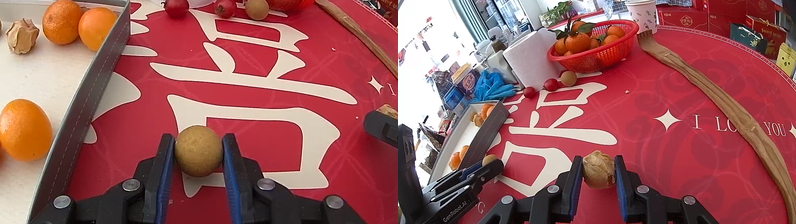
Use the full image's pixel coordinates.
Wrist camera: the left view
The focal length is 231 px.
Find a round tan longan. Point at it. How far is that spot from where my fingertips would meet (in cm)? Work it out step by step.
Where the fingertips would meet: at (196, 143), depth ≈ 13.1 cm
Round tan longan: at (198, 155), depth ≈ 10.6 cm
Forward = object depth − fingertip depth = 10.6 − 13.1 = -2.5 cm
Right of the fingertips ≈ 0.1 cm
Down from the fingertips ≈ 0.0 cm
Distance = √(forward² + right² + down²) = √((-2.5)² + 0.1² + 0.0²) = 2.5 cm
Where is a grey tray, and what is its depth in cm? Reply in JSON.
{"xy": [97, 71], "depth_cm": 13.0}
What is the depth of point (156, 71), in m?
0.169
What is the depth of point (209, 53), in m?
0.189
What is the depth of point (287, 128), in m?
0.151
